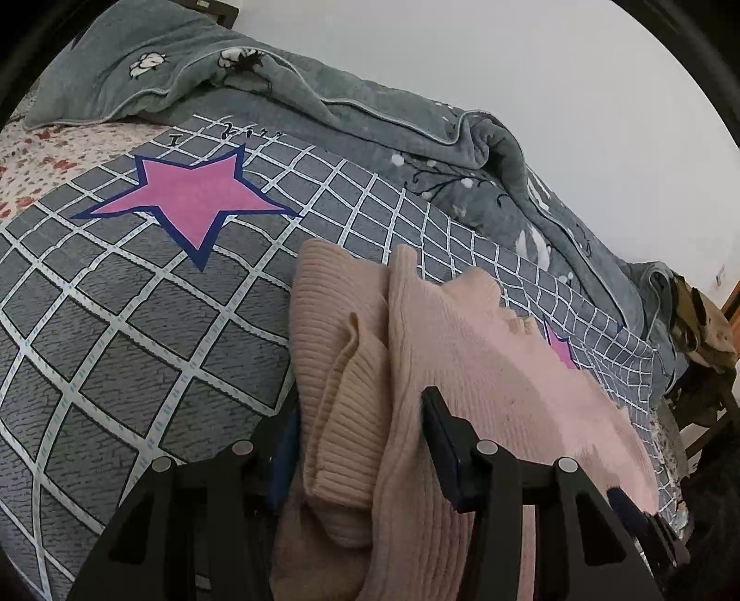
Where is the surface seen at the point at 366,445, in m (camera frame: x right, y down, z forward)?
(0.000, 0.044, 0.095)

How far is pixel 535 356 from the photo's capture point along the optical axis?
0.253 meters

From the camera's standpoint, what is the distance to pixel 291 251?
193mm

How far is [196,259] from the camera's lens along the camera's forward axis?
13.8cm

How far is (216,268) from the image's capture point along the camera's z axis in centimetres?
14.3

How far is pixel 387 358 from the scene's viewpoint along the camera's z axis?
0.409ft

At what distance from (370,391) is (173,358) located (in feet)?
0.272

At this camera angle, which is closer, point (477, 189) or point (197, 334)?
point (197, 334)

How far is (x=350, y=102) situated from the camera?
315 mm

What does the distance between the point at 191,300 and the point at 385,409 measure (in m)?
0.103

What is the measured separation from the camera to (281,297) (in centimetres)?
15.7

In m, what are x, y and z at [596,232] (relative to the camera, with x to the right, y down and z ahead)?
(0.762, -0.292, 0.673)

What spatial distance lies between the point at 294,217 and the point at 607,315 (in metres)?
0.570

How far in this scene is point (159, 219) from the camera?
0.469 ft

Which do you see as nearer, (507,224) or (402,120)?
(402,120)

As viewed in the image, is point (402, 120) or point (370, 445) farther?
point (402, 120)

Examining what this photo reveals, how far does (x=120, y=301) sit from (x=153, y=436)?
2.64 inches
